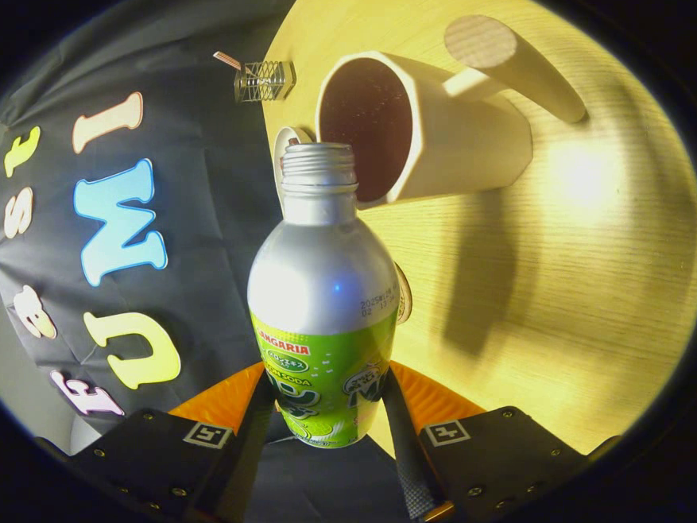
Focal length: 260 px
(1) Distance from the silver bottle located at (321, 284) to point (458, 253)? (in m) Digits only.
Solution: 0.18
(2) For the log: distance between point (392, 233) and the cream cup located at (464, 141)? (in m) Digits only.
Solution: 0.20
(3) I want to know how far the cream cup located at (464, 141) is from the camera. (in m) Digits only.
Solution: 0.09
(4) How far is it from point (263, 315) over to point (451, 117)? (in m) Digits only.
Solution: 0.11
(5) Point (392, 233) further away than the silver bottle located at (321, 284)? Write 1 for yes and 0 for no.
Solution: 1
(6) Could you estimate how far point (328, 242) is from the camera? (in m) Digits only.
Solution: 0.09
(7) Give the range difference of point (197, 280) relative to point (346, 155). (in m) Digits only.
Solution: 0.55
